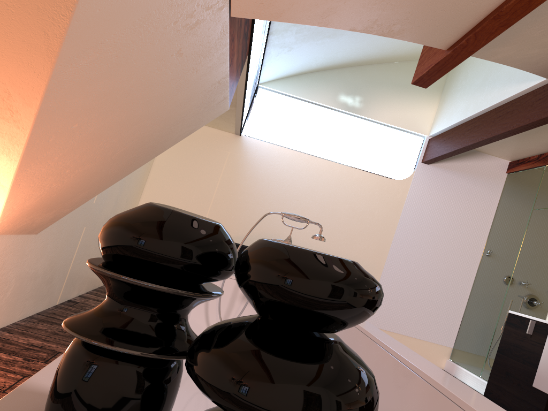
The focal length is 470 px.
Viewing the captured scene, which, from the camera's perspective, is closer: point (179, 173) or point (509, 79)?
point (509, 79)

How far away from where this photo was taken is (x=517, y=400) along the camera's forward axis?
6.88 feet

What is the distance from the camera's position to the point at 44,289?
314 centimetres

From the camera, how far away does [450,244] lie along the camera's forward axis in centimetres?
544

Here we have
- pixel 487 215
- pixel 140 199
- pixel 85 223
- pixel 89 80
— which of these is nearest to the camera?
pixel 89 80

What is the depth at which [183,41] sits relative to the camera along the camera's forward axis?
158 centimetres

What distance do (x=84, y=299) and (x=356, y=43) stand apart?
11.5 feet

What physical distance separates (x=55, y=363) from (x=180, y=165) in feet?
15.6

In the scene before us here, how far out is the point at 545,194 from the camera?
4701mm

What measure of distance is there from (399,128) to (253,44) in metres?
2.54

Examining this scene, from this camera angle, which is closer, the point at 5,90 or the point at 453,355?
the point at 5,90

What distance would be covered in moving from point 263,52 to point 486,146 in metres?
2.73

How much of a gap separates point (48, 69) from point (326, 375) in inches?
48.1

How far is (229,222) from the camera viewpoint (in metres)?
5.21

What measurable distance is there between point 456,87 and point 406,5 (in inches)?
143

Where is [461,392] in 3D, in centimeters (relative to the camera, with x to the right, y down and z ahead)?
(40, 36, 102)

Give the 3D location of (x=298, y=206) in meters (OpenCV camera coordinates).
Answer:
(0.28, -0.20, 5.29)

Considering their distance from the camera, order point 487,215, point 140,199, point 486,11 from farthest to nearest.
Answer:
point 487,215, point 140,199, point 486,11

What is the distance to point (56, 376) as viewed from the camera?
39 centimetres

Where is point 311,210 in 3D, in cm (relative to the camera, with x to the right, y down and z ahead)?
(42, -16, 530)

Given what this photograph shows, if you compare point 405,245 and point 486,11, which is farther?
point 405,245

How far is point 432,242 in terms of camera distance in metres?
5.42

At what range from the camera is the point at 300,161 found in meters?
5.31
